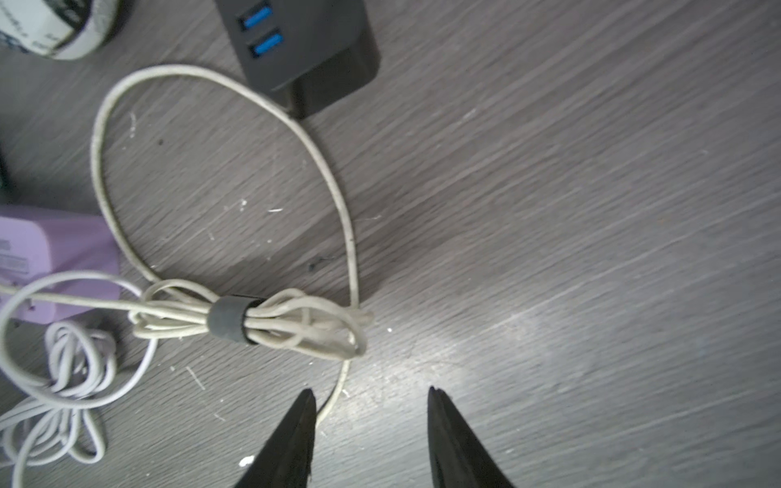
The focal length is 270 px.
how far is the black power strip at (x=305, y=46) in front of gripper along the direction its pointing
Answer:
5.0 centimetres
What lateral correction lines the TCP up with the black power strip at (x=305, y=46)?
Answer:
left 2.5 centimetres
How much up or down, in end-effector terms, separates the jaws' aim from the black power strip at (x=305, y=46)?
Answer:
up 10.3 centimetres
